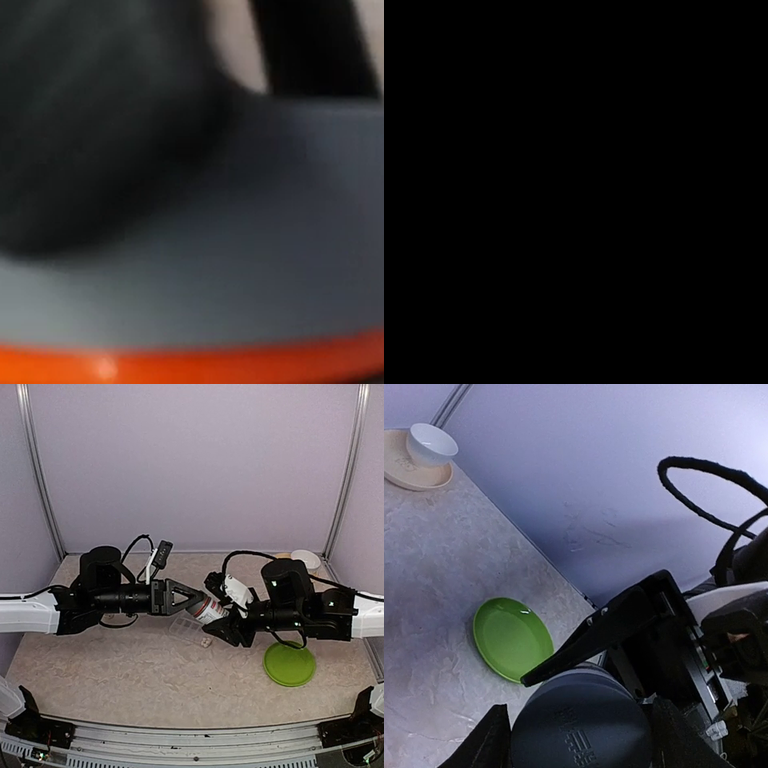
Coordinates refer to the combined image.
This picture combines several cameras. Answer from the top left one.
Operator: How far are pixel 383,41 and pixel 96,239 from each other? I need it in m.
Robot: About 0.428 m.
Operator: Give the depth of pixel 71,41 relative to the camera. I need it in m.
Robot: About 0.041 m.
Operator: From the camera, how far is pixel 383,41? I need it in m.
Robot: About 0.450 m.
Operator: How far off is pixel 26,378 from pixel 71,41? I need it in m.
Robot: About 0.023 m.
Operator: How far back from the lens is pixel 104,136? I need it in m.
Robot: About 0.041 m.
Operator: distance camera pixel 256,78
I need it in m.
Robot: About 0.424 m.
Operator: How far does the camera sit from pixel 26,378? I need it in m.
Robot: About 0.052 m.
